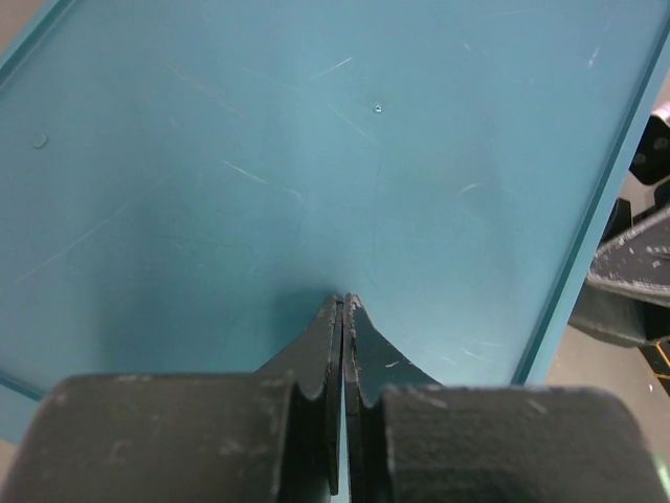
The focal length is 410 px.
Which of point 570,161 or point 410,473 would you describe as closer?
point 410,473

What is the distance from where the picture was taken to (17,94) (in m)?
0.139

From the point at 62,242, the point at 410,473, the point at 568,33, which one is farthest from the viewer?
the point at 568,33

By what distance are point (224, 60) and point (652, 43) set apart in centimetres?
21.4

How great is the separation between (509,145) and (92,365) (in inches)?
7.38

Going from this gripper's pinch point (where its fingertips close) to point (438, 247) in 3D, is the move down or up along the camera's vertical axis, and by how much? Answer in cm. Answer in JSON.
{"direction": "up", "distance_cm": 2.1}

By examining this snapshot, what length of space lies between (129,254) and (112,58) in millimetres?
72

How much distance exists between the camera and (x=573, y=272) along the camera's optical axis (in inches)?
7.14

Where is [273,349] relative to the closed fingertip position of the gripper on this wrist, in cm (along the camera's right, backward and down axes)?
(-2.5, 0.0, 1.6)

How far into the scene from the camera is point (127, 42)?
0.148 meters

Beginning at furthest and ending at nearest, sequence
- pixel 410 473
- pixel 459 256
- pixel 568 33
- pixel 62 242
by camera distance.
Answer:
1. pixel 568 33
2. pixel 459 256
3. pixel 62 242
4. pixel 410 473

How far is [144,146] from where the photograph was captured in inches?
5.74

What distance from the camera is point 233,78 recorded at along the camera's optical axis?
6.16 inches

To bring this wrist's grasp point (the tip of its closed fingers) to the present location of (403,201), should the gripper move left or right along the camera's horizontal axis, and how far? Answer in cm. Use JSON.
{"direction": "right", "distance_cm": 2.5}

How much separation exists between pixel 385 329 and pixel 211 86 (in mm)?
115

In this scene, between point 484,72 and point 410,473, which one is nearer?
point 410,473

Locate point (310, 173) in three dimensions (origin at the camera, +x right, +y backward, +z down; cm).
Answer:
(-1.2, -16.0, -3.1)

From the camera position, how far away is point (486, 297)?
0.569ft

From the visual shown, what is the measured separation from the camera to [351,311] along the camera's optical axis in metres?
0.129

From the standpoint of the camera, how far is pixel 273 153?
157 mm

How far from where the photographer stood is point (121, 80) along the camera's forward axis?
147mm

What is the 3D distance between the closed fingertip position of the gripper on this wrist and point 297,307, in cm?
1.7

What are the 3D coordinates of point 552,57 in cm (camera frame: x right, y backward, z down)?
(10.2, -19.5, -9.4)

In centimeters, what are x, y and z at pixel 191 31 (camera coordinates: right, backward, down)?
(-5.7, -15.4, -8.4)

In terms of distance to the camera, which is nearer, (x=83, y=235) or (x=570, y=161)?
(x=83, y=235)

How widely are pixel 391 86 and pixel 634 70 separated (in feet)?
0.434

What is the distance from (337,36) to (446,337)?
0.133 meters
